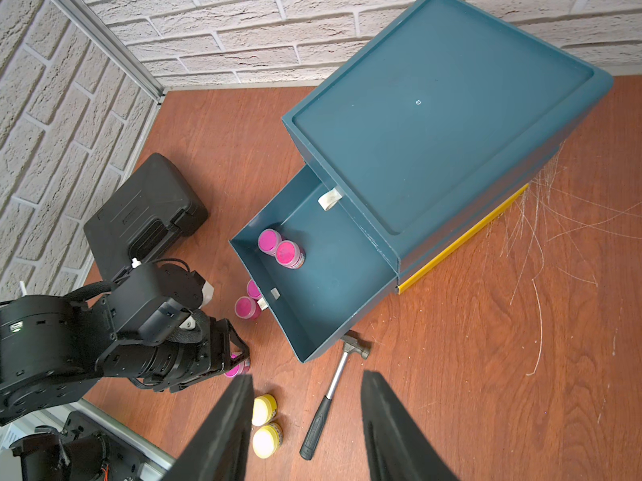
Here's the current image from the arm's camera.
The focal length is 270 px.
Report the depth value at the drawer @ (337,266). 395 mm from the camera.
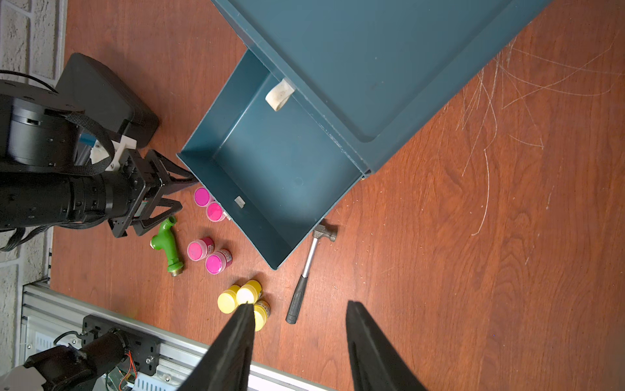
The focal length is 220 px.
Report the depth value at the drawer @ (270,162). 338 mm from the camera.
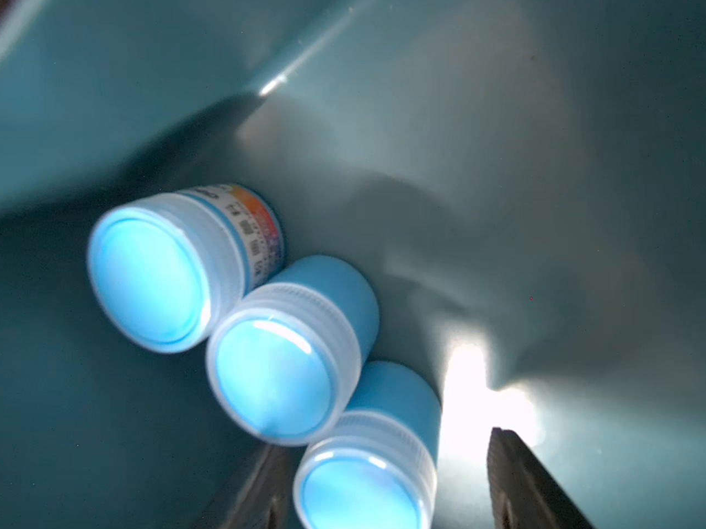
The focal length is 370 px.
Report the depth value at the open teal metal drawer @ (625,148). 82 mm from the camera.
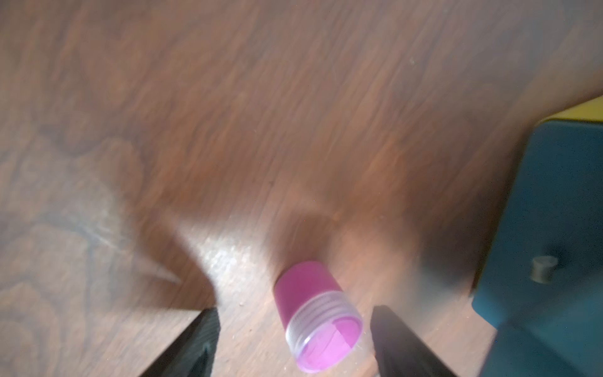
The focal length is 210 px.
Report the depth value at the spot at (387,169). 107 mm from the camera.
